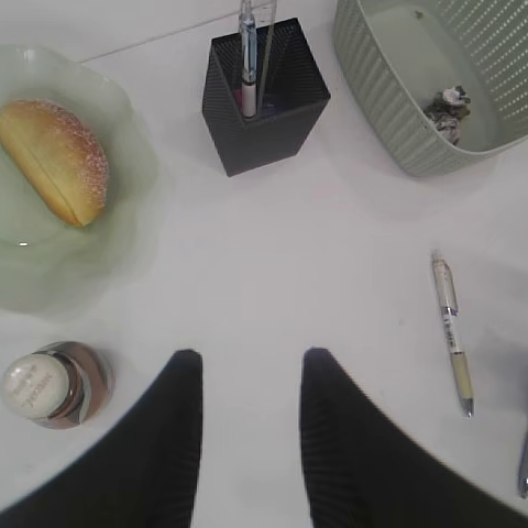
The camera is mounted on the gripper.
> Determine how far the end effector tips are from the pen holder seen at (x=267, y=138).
33.3 centimetres
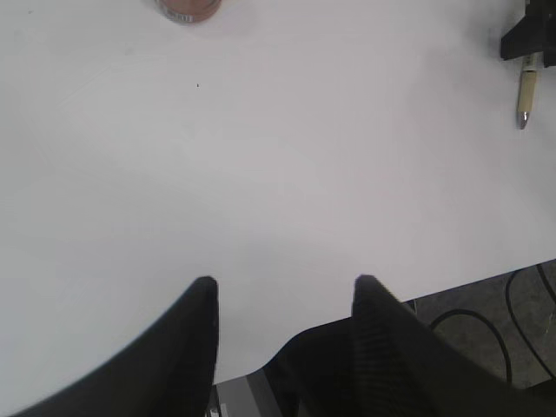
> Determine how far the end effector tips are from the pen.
39.6 centimetres
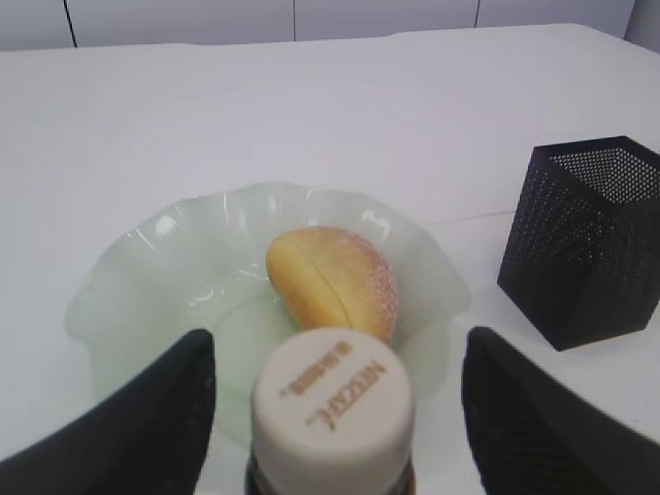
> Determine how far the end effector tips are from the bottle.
2.8 centimetres
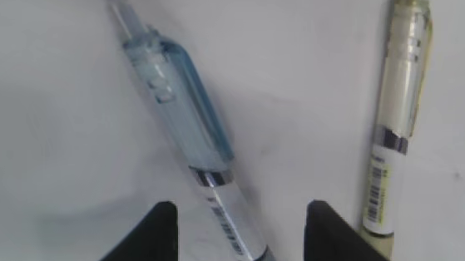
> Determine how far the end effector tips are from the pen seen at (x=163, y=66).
5.3 centimetres
